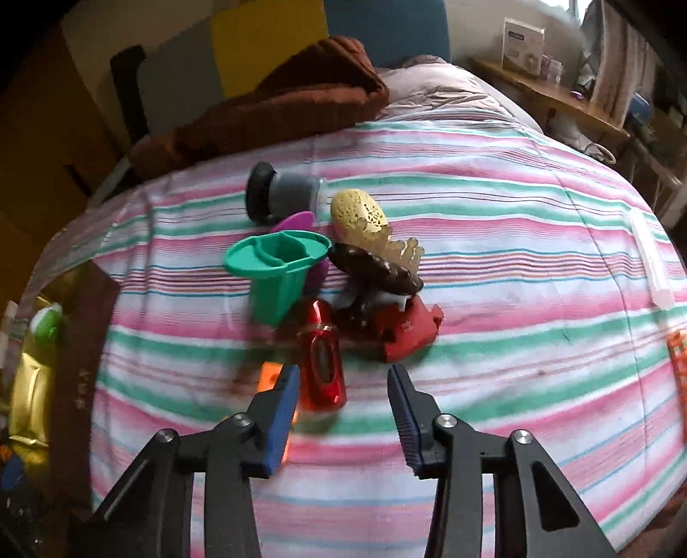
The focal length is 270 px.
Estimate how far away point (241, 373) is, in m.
0.18
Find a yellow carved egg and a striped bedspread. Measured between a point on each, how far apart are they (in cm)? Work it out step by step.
Yellow carved egg: at (351, 204), depth ≈ 22.3 cm
Striped bedspread: at (549, 344), depth ≈ 16.4 cm
Gap in the image plane ≈ 19.9 cm
Depth gap = 22.3 - 16.4 = 5.9 cm
Distance = sqrt(gap in the image plane^2 + depth gap^2) = sqrt(19.9^2 + 5.9^2) = 20.8 cm
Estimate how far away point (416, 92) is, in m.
0.41
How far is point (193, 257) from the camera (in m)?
0.24
